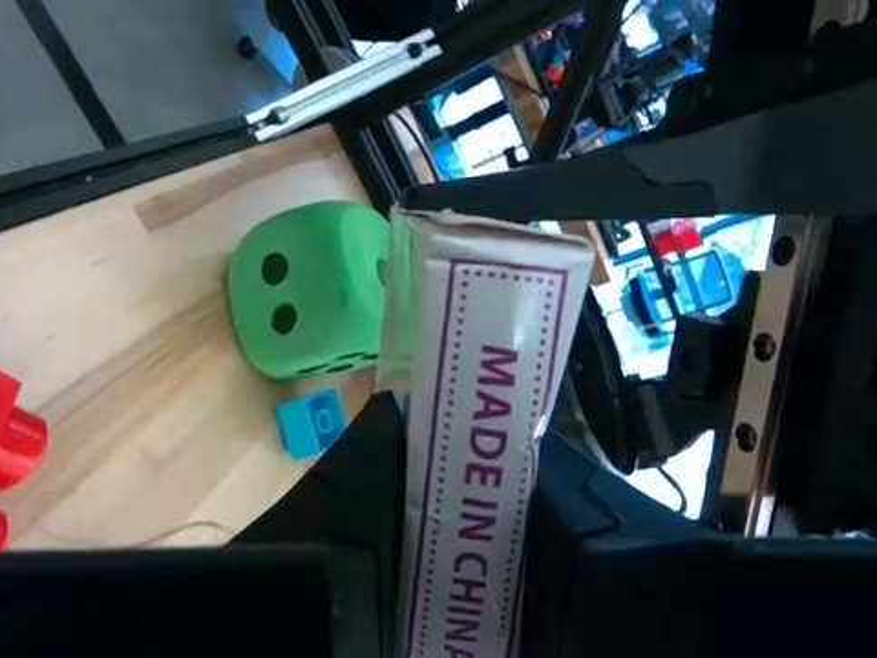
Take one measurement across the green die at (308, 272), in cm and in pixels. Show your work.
Actual span ≈ 8.8 cm
Opposite edges: (308, 205), (308, 375)
Apparent span = 375 - 205 = 170 px
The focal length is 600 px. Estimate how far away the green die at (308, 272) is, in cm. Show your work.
Depth = focal length * actual span / apparent span = 600 * 8.8 / 170 = 31.1 cm
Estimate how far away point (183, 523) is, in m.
0.26
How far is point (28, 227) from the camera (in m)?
0.24
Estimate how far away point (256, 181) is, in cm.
38.0
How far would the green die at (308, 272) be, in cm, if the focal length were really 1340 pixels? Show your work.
Depth = focal length * actual span / apparent span = 1340 * 8.8 / 170 = 69.4 cm
